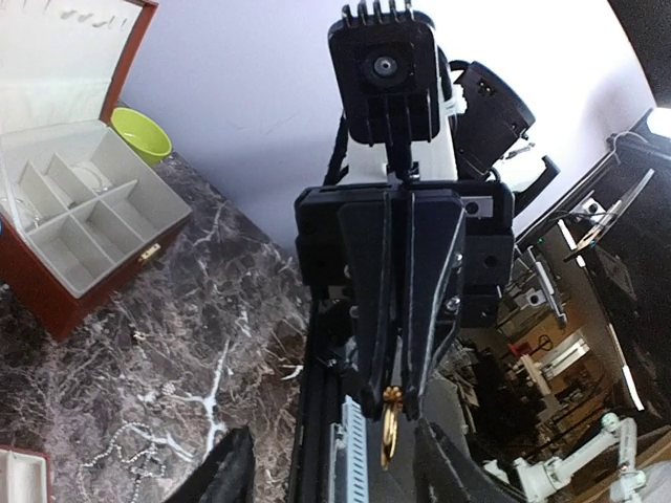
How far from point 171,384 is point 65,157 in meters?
0.29

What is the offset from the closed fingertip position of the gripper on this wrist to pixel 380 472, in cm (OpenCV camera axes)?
(7.2, 25.3, 34.5)

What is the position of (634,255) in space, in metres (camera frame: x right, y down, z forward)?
(3.491, 0.025, 3.037)

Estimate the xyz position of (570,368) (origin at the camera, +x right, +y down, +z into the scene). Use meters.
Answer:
(3.128, 1.478, 3.717)

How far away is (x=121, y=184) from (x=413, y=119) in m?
0.42

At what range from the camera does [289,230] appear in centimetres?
77.6

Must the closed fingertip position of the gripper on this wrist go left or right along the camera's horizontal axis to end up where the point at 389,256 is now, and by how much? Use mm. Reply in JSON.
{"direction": "right", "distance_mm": 19}

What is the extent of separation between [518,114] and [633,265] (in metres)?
4.53

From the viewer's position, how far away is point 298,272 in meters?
0.69

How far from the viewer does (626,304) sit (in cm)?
339.6

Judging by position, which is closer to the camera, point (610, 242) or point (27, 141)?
point (27, 141)

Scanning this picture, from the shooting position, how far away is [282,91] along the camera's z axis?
0.66 meters

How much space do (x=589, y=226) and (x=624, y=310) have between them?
4.25 metres

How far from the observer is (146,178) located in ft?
1.34

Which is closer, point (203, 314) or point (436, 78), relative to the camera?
point (436, 78)

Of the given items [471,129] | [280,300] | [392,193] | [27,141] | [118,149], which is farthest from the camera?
[280,300]

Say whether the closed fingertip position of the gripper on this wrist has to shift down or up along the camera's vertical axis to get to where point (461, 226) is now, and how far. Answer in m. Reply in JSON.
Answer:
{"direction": "up", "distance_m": 0.064}

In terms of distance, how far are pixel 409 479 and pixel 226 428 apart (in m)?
0.32

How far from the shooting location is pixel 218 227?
0.57 m

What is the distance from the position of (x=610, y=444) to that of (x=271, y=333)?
0.87 m

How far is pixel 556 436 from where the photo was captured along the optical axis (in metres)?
3.08

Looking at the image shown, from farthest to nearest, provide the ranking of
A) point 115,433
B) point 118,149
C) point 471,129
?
point 118,149 > point 115,433 > point 471,129

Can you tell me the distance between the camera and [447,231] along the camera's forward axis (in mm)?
125

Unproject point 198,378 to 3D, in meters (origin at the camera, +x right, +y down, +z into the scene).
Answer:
(-0.132, 0.129, 0.339)

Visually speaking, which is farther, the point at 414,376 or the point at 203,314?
the point at 203,314

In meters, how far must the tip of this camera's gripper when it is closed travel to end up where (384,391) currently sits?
0.02

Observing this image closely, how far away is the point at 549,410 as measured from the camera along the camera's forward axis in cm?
332.0
